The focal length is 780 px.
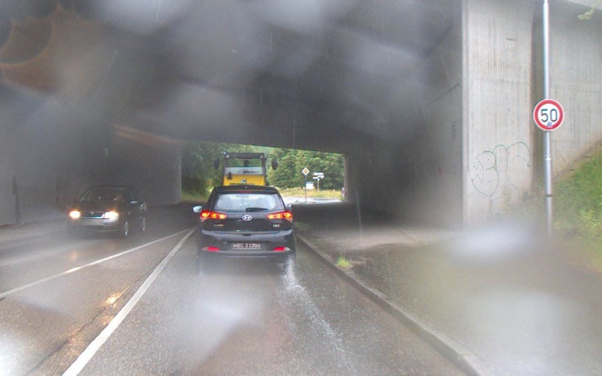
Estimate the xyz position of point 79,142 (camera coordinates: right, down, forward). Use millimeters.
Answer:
(-9567, -1876, 33190)

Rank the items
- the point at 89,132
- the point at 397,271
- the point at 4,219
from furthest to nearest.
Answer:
the point at 89,132, the point at 4,219, the point at 397,271

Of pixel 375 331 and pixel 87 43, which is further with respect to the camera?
pixel 87 43

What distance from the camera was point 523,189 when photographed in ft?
74.6

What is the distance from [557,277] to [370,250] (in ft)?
16.9

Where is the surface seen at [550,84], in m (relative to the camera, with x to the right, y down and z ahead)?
(7.39, -2.93, 23.45)

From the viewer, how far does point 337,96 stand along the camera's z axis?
138ft

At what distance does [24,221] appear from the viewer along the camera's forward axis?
86.5 feet

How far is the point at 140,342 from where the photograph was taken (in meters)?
7.29

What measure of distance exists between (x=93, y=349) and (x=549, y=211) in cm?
1577

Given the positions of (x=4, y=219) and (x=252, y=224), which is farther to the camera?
(x=4, y=219)

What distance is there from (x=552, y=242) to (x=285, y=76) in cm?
2267

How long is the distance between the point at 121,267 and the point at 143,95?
30800 mm

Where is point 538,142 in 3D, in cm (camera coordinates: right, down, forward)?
(693, -127, 2307)

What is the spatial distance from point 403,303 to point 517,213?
495 inches

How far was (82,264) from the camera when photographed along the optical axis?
47.5 ft

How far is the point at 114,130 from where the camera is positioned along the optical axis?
130ft

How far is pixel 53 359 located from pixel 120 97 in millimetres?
35910

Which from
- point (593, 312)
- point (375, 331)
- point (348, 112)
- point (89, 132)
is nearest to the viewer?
point (375, 331)

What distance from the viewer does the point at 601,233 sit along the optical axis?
15755 mm

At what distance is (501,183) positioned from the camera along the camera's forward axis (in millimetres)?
22261

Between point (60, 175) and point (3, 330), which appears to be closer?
point (3, 330)

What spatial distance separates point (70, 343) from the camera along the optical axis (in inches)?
287
